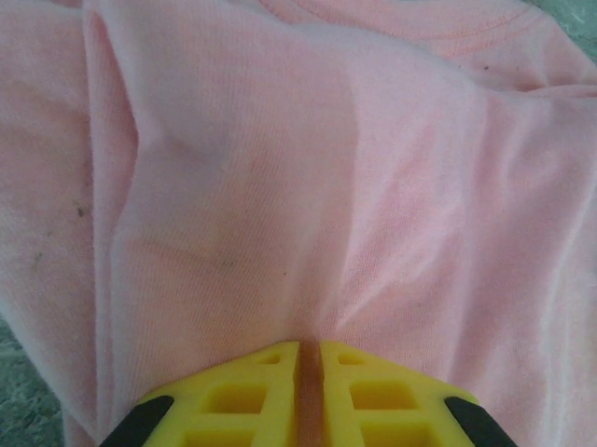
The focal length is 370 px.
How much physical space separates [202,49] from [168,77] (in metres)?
0.011

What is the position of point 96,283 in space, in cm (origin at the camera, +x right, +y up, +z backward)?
(-4.7, -1.4, -8.3)

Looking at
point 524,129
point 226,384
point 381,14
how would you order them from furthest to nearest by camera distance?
point 524,129 → point 381,14 → point 226,384

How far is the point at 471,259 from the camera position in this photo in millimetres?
139

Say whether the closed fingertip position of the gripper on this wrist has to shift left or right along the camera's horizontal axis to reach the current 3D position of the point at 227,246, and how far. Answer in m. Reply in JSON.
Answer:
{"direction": "left", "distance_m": 0.018}

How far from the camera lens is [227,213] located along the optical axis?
0.083 m

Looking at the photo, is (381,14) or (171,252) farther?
(381,14)

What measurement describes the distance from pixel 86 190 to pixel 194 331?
0.140 feet

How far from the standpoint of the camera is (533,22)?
176 mm

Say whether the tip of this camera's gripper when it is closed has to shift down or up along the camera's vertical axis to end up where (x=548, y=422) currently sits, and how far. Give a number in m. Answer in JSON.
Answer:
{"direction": "down", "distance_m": 0.043}

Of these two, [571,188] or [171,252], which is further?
[571,188]

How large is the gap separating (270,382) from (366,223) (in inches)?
2.03

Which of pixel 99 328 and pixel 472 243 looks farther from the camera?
pixel 472 243

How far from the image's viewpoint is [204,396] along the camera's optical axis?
6.5 cm

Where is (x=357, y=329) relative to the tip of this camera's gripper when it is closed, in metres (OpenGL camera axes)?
(0.014, 0.005, -0.011)

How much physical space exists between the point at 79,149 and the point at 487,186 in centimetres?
13.7

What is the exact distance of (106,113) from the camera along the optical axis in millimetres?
88

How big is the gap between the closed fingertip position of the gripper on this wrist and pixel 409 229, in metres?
0.050

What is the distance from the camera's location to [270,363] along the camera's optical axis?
7.6cm

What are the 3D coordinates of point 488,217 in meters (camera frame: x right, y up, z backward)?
(0.073, 0.003, -0.143)

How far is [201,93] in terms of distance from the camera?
86 mm

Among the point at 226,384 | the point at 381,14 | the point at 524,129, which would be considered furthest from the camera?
the point at 524,129

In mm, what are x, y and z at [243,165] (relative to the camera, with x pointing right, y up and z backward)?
(-13, 13, -83)

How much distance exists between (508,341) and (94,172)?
14.7cm

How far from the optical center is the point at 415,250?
0.117 meters

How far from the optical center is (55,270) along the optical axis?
80 mm
